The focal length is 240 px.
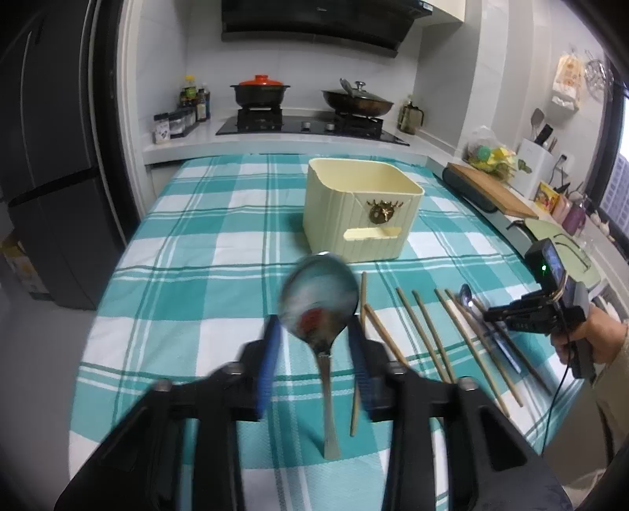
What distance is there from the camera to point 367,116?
890 millimetres

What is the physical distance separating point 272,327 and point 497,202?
2.252 ft

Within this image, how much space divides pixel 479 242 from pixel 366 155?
488 mm

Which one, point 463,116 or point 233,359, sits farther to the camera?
point 463,116

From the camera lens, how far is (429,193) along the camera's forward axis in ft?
2.091

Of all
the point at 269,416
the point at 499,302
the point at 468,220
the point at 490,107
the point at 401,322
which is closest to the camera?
the point at 269,416

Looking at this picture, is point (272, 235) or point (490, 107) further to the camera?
point (490, 107)

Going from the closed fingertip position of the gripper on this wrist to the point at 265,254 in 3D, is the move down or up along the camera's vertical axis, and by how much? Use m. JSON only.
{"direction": "up", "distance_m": 0.044}

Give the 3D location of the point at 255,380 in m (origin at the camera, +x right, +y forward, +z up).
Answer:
(-0.019, 0.073, -0.040)

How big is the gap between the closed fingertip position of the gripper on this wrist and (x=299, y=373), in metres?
0.138

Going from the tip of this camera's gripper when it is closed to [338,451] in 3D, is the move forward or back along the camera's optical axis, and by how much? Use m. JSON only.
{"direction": "forward", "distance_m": 0.042}

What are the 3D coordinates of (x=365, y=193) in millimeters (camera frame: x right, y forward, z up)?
(67, 295, 84)

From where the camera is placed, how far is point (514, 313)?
0.860ft

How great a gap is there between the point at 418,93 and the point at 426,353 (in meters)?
1.408

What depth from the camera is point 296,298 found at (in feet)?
0.395

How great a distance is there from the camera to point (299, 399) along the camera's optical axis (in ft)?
0.707

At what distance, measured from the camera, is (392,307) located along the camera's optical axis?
316mm

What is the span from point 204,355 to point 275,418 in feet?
0.343

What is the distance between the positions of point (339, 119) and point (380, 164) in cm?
71.3

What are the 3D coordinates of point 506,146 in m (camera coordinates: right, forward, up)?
(0.818, 0.695, 0.479)

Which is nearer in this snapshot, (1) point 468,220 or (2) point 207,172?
(1) point 468,220

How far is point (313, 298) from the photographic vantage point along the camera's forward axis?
0.118 meters

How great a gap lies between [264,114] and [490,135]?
0.999m

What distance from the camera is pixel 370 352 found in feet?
0.284

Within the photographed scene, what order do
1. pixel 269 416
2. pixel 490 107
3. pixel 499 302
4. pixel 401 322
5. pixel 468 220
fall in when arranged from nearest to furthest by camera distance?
pixel 269 416
pixel 401 322
pixel 499 302
pixel 468 220
pixel 490 107

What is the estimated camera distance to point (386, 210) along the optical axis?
0.316 m

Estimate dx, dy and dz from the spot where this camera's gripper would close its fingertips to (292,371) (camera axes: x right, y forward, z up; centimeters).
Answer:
(-2.1, 10.8, -8.3)
